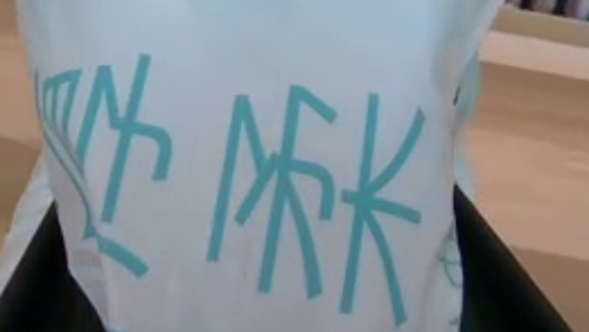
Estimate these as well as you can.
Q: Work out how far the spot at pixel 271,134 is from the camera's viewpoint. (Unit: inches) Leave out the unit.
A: 3.0
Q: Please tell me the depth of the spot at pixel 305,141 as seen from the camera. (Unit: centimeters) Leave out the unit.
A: 7.7
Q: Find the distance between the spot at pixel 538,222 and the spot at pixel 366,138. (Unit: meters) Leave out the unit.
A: 0.514
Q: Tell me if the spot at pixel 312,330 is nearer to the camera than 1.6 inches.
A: No.
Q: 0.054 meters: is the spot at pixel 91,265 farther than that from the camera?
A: Yes.
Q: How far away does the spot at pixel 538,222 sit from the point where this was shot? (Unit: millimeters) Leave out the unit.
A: 562
